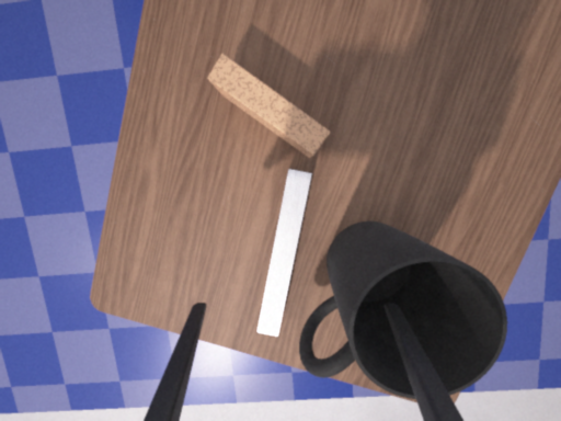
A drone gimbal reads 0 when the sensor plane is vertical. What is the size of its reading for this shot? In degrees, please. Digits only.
81
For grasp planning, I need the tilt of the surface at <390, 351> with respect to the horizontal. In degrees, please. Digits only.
89
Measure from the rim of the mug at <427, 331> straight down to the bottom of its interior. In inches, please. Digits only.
3.7
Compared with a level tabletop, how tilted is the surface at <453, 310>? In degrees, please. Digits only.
89
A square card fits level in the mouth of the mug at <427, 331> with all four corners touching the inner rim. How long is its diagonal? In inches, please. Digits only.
2.9
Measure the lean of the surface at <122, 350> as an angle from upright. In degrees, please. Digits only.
90
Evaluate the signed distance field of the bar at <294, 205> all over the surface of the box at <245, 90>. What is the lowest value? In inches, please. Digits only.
0.5
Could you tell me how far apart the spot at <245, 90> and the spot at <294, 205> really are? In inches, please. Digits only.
3.5
